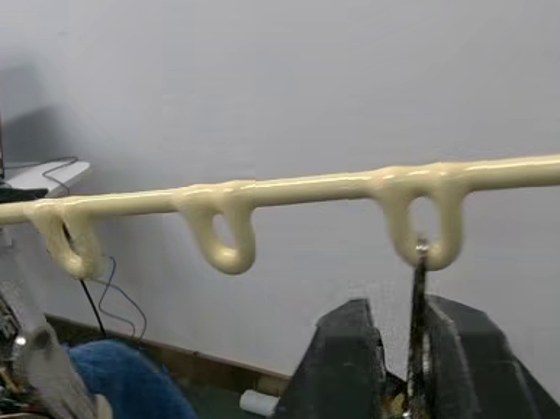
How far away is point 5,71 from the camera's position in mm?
1143

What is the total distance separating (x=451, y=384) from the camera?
0.243ft

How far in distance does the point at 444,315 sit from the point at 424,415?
0.02 metres

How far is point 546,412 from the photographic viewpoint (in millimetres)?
64

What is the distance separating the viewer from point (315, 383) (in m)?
0.07

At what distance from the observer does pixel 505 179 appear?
9.0 centimetres

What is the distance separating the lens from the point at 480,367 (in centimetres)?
7.1

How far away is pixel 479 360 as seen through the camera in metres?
0.07

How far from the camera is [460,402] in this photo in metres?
0.07

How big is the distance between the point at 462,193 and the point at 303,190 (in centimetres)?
3.0

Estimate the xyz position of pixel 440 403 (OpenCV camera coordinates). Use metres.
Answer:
(0.023, 0.028, 0.078)

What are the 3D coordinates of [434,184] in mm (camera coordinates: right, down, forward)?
(26, -4, 93)

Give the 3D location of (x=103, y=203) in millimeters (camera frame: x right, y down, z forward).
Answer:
(-36, -1, 123)

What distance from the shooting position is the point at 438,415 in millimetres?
78
